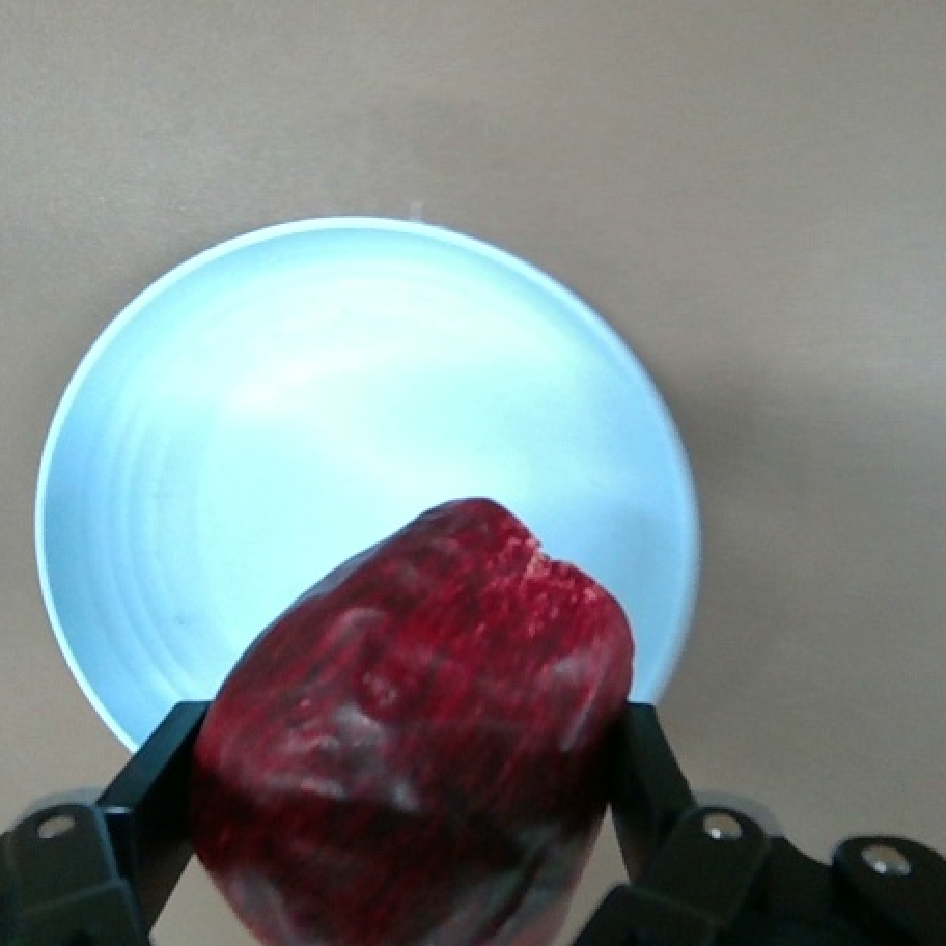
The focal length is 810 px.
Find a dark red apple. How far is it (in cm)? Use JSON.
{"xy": [399, 754], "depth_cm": 11.1}
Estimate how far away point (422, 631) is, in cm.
11.8
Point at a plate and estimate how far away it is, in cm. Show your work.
Position in the image: (320, 380)
Edge pixels: (35, 501), (680, 441)
Apparent size = √((680 - 35)² + (501 - 441)²) = 648 px
Real size ≈ 19.3 cm
Depth = focal length × real size / apparent size = 810 × 19.3 / 648 = 24.1 cm
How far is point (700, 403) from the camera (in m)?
0.258
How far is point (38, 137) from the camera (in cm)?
24.9
